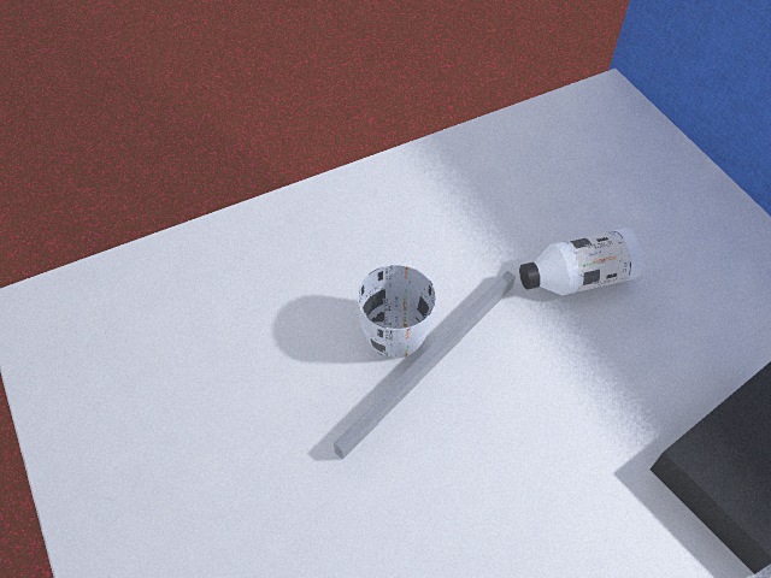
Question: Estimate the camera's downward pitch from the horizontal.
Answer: 55°

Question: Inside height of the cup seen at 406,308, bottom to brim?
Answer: 0.073 meters

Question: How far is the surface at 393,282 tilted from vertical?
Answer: 5°

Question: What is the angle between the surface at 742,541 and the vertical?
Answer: 0°

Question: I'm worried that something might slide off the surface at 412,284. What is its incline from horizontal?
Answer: 86°

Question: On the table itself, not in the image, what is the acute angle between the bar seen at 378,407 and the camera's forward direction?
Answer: 41°

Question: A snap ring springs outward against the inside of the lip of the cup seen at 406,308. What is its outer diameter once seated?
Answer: 0.081 meters

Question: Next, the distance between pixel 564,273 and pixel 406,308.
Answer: 0.182 meters

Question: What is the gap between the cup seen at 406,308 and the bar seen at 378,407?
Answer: 0.010 meters

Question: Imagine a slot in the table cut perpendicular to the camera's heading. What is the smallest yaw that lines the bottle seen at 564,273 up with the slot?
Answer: 16°

